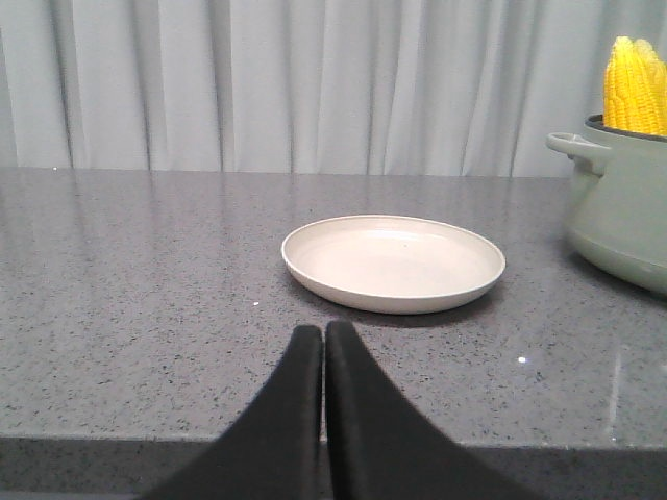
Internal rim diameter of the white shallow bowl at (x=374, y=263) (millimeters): 187 mm
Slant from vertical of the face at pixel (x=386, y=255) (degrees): 86°
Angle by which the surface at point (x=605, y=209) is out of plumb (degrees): 3°
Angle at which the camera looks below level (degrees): 22°
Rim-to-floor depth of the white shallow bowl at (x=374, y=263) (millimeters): 21 mm
